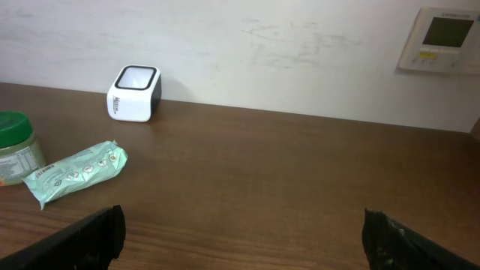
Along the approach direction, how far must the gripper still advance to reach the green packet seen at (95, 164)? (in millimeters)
The axial distance from the jaws to the green packet seen at (95, 164) is 213 millimeters.
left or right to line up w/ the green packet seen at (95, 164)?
Relative to my fingers, the green packet seen at (95, 164) is on my left.
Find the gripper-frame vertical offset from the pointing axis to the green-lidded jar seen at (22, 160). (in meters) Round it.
The up/down move of the end effector in its own frame that lines it up with the green-lidded jar seen at (22, 160) is 0.09 meters down.
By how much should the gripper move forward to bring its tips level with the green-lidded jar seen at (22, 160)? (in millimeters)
The fingertips would come level with the green-lidded jar seen at (22, 160) after a forward move of 204 millimeters.
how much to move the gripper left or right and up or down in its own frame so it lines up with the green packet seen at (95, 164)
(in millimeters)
In the end effector's frame, pointing the fingers straight at the green packet seen at (95, 164) calls for a shift of 198 millimeters left and 105 millimeters down.
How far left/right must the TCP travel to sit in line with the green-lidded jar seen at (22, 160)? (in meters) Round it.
The TCP must translate sideways to align with the green-lidded jar seen at (22, 160), by 0.29 meters left.
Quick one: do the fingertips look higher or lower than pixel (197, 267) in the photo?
The fingertips are higher in the photo.
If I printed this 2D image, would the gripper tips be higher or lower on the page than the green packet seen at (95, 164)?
The gripper tips are lower in the 2D image.
